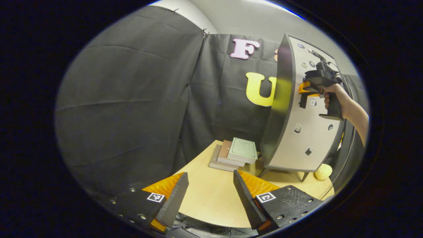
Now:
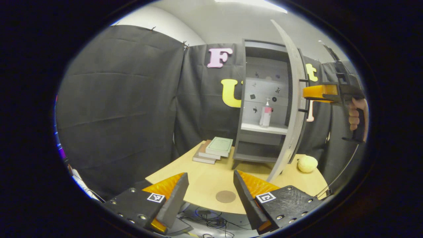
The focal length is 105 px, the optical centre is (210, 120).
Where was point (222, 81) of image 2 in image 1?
[248, 74]
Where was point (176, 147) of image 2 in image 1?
[181, 145]
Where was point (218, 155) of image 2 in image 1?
[243, 162]
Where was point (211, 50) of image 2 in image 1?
[235, 40]
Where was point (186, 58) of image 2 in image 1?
[205, 45]
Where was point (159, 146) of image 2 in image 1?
[162, 143]
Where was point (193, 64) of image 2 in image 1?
[214, 51]
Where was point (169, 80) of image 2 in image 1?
[184, 64]
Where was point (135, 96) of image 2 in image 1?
[141, 77]
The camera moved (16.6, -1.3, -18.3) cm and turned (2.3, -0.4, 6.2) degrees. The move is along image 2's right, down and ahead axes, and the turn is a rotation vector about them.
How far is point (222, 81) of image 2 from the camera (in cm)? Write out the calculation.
Match in image 1: (248, 74)
Lens distortion: too large to triangulate
Depth ≈ 105.0 cm
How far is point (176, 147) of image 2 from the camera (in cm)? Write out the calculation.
Match in image 1: (181, 145)
Lens distortion: too large to triangulate
Depth ≈ 126.4 cm
